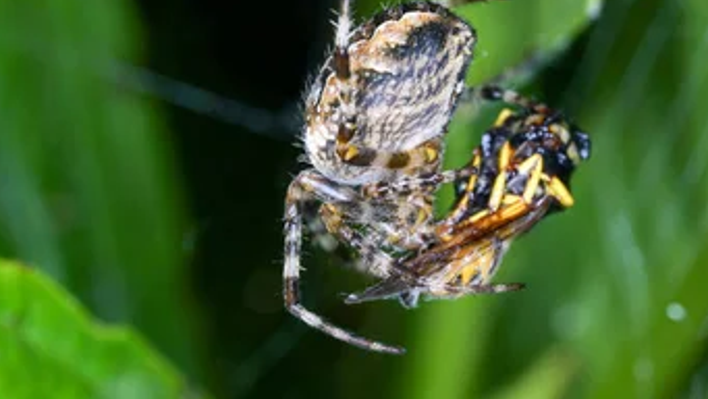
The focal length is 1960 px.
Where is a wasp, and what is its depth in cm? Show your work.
Pixel: (493, 204)
Edge pixels: (410, 306), (565, 117)
Apparent size = √((565 − 410)² + (306 − 117)²) = 244 px
Physical size ≈ 1.2 cm
Depth = focal length × physical size ÷ apparent size = 1960 × 1.2 ÷ 244 = 9.6 cm
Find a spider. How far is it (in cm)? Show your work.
Pixel: (378, 138)
Edge pixels: (320, 329), (420, 1)
Apparent size = √((420 − 320)² + (329 − 1)²) = 343 px
Physical size ≈ 1.8 cm
Depth = focal length × physical size ÷ apparent size = 1960 × 1.8 ÷ 343 = 10.3 cm
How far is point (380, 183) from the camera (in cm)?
10.5
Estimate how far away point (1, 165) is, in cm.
13.7
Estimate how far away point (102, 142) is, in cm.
14.0
